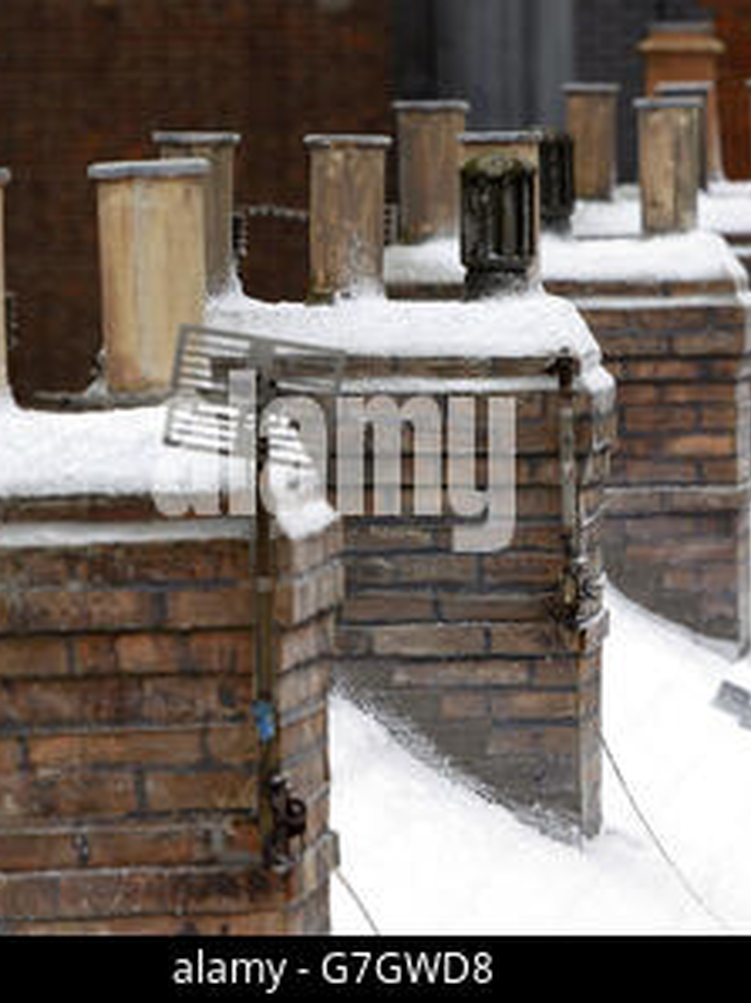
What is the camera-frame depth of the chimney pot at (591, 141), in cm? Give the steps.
Edges: (591, 82), (591, 200)
True size parallel to the image plane: about 36.4 cm
Apparent size = 200 - 82 = 118 px
Focal length: about 6490 px
Depth = focal length * true size / apparent size = 6490 * 36.4 / 118 = 2002.0 cm
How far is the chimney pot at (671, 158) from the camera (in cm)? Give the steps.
Edges: (666, 97), (672, 234)
True size parallel to the image plane: about 37.2 cm
Apparent size = sqrt((672 - 666)^2 + (234 - 97)^2) = 137 px
Depth = focal length * true size / apparent size = 6490 * 37.2 / 137 = 1762.2 cm
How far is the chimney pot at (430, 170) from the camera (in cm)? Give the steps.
Edges: (429, 99), (432, 239)
True size parallel to the image plane: about 32.0 cm
Apparent size = sqrt((432 - 429)^2 + (239 - 99)^2) = 140 px
Depth = focal length * true size / apparent size = 6490 * 32.0 / 140 = 1483.4 cm
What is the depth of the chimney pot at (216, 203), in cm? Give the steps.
Edges: (210, 130), (210, 295)
True size parallel to the image plane: about 33.1 cm
Apparent size = 295 - 130 = 165 px
Depth = focal length * true size / apparent size = 6490 * 33.1 / 165 = 1301.9 cm
